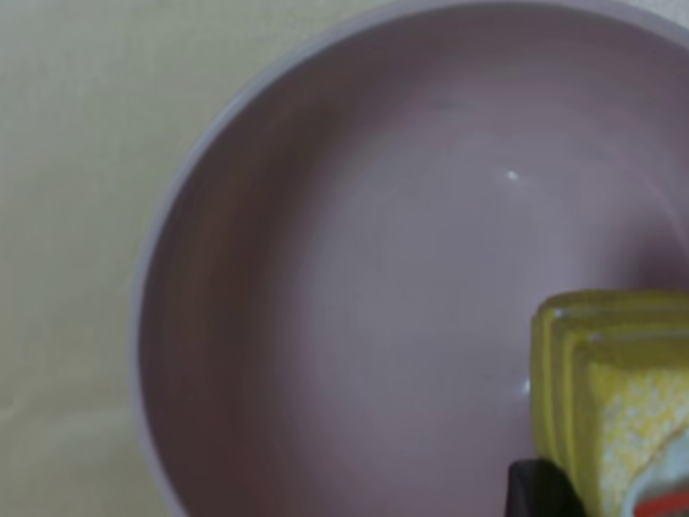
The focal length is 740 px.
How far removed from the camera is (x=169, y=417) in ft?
0.568

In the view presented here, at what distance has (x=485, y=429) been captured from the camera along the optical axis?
229 mm

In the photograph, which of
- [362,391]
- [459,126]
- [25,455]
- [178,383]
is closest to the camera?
[178,383]

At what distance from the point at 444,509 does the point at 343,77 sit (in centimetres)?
12.8

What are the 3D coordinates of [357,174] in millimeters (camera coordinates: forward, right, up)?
(210, 4, 24)

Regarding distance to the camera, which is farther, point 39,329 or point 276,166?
point 39,329

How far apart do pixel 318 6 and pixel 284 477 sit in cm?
13.3

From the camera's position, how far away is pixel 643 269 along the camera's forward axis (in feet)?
0.672

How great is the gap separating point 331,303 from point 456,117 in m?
0.065

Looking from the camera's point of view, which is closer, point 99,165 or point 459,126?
point 459,126

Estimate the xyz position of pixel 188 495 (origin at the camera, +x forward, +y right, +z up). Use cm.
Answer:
(17.2, -3.6, -5.5)

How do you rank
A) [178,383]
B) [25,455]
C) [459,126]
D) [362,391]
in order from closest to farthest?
[178,383], [459,126], [362,391], [25,455]

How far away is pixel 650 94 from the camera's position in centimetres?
17.0

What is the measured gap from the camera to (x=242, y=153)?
171mm

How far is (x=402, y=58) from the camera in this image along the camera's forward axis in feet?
0.556

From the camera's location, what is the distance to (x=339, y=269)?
0.220 meters

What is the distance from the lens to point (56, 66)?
0.222m

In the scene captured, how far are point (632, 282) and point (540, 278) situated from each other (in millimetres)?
25

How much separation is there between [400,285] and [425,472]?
0.058 meters

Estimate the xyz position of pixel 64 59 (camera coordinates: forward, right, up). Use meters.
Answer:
(0.222, -0.083, 0.059)

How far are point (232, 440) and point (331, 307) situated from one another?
0.051 meters

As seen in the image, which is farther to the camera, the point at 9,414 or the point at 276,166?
the point at 9,414

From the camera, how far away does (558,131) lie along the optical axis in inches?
7.82
